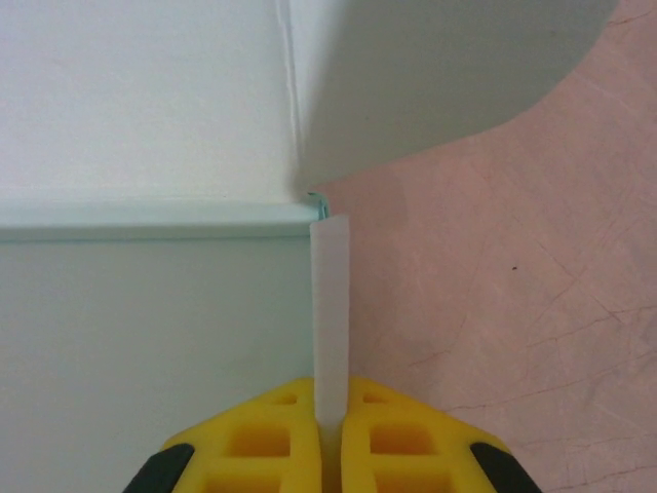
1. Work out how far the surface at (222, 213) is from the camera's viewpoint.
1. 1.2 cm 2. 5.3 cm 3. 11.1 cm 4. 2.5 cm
3.
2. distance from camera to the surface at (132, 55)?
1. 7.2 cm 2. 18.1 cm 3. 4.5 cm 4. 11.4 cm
4.
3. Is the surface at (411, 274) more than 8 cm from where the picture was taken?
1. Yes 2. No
1.
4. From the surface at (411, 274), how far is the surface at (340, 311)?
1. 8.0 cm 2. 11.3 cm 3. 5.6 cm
3.
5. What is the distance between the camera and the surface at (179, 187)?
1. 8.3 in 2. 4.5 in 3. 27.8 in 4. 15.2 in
2.
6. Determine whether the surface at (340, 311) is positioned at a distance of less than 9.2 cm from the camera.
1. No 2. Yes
2.
